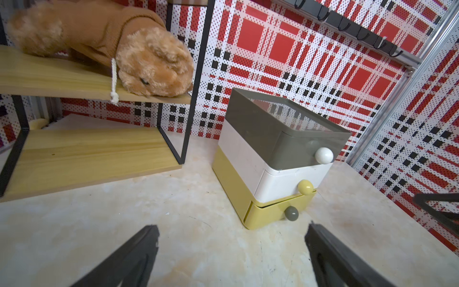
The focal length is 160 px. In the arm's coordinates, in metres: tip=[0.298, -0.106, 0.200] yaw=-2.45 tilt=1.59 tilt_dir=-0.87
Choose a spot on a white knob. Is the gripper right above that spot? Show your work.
White knob: at (324, 153)
Where the gripper would land: below the image
Offset right in the image ≈ 0.170 m
Offset up in the image ≈ 0.181 m
Image right, in the arm's axes = (cos(yaw), sin(yaw)) = (cos(-2.45), sin(-2.45)) = (-0.770, -0.638)
Image up, in the arm's axes = (-sin(yaw), cos(yaw)) = (0.638, -0.770)
Move = offset right × image right + offset up × image up = 0.170 × (-0.770, -0.638) + 0.181 × (0.638, -0.770) = (-0.015, -0.248) m
New position = tip + move = (0.298, -0.106) + (-0.015, -0.248) = (0.283, -0.354) m
Distance to move = √((-0.015)² + (-0.248)²) = 0.248 m
Lined up (within 0.02 m)? 0.248 ≥ 0.02, so no
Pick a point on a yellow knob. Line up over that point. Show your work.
Yellow knob: at (305, 186)
Where the gripper would land: below the image
Offset right in the image ≈ 0.170 m
Offset up in the image ≈ 0.181 m
Image right, in the arm's axes = (cos(yaw), sin(yaw)) = (cos(-2.45), sin(-2.45)) = (-0.770, -0.638)
Image up, in the arm's axes = (-sin(yaw), cos(yaw)) = (0.638, -0.770)
Move = offset right × image right + offset up × image up = 0.170 × (-0.770, -0.638) + 0.181 × (0.638, -0.770) = (-0.015, -0.248) m
New position = tip + move = (0.298, -0.106) + (-0.015, -0.248) = (0.283, -0.354) m
Distance to move = √((-0.015)² + (-0.248)²) = 0.248 m
Lined up before moving (within 0.02 m)? 0.248 ≥ 0.02, so no
